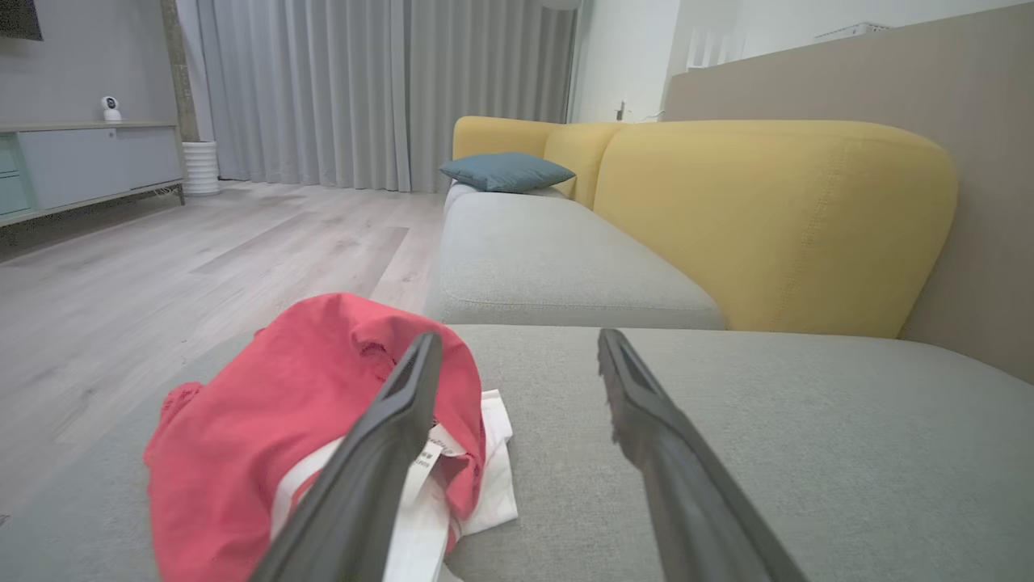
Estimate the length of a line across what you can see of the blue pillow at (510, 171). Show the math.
Real size ~ 63.7 cm
Edge pixels: (439, 168), (574, 175)
Size in pixels = sqrt((574 - 439)**2 + (175 - 168)**2) = 135 px
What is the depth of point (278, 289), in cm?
140.9
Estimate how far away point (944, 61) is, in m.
0.670
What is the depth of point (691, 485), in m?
0.062
